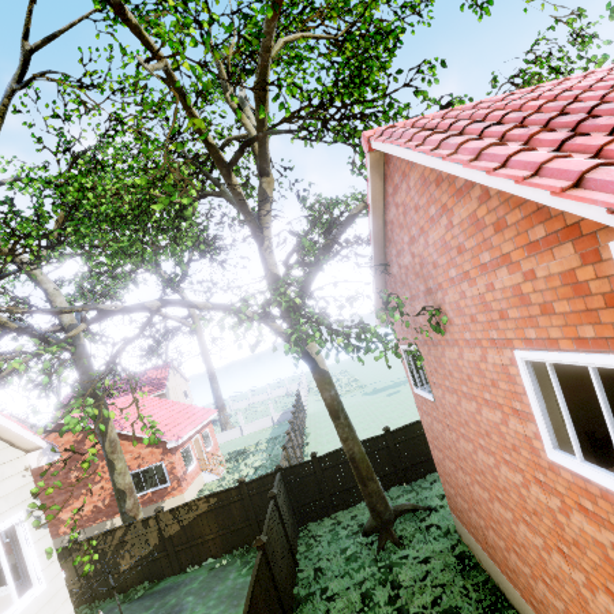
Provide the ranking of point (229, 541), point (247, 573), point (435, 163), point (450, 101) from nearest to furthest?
point (435, 163)
point (450, 101)
point (247, 573)
point (229, 541)

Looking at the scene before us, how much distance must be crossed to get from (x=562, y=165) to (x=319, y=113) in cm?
872

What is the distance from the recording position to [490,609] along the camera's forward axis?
892 centimetres

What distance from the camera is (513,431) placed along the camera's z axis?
233 inches

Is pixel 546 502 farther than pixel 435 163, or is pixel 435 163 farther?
pixel 546 502

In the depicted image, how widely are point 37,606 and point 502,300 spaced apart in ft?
29.4

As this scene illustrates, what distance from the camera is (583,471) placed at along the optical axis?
432cm

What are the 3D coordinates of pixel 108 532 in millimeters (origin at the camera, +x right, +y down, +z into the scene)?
(-7224, 8400, 16919)

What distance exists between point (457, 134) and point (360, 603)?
10939mm

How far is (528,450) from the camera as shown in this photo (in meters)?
5.61

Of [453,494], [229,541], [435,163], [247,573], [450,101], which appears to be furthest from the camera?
[229,541]

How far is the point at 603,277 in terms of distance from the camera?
3243 mm

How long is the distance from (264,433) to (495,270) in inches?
1493

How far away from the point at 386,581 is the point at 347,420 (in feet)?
14.7

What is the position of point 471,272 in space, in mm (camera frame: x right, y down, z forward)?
(2272, -473, 5765)

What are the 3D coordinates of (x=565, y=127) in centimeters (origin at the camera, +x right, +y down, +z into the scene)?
(277, -191, 443)

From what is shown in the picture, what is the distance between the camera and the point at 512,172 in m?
3.63

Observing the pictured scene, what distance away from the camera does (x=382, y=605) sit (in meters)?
10.4

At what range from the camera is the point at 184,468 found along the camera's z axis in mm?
26670

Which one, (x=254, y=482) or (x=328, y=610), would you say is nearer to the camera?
(x=328, y=610)

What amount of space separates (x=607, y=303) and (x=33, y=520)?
9.69 metres

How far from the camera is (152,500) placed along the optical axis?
2524 cm
